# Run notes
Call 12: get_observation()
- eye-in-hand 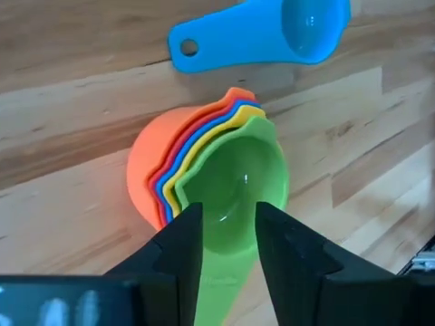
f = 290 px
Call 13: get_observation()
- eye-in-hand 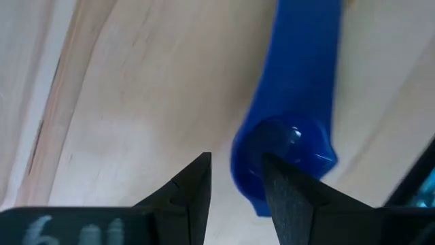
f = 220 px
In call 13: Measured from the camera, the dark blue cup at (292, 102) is 11.2cm away.
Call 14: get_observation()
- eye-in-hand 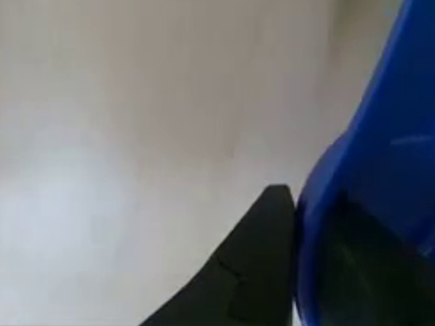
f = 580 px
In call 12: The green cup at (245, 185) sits 16.9cm from the camera.
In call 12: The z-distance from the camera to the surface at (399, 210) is 42.4cm.
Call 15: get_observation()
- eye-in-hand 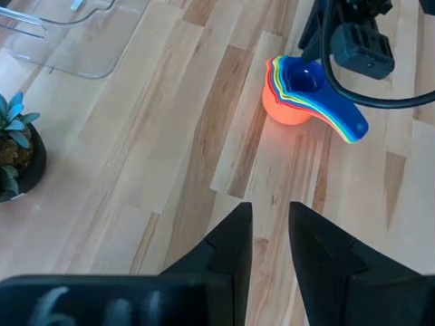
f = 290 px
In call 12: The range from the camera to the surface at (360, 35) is 29.6cm.
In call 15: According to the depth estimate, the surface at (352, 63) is 23.7cm from the camera.
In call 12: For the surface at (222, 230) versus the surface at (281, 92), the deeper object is the surface at (281, 92).
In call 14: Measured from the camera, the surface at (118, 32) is 12.2cm away.
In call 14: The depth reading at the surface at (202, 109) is 12.9cm.
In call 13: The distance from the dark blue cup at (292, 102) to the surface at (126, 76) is 8.3cm.
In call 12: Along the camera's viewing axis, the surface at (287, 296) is 7.7cm out.
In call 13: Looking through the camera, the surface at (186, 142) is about 12.3cm away.
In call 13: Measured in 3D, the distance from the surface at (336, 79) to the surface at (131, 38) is 11.2cm.
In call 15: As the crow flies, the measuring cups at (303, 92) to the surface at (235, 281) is 33.6cm.
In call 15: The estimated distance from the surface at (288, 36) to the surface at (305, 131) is 17.4cm.
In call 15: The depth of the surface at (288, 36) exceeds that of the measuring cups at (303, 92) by 11.5cm.
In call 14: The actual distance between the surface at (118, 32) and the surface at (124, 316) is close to 6.8cm.
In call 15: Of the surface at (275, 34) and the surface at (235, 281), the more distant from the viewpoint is the surface at (275, 34).
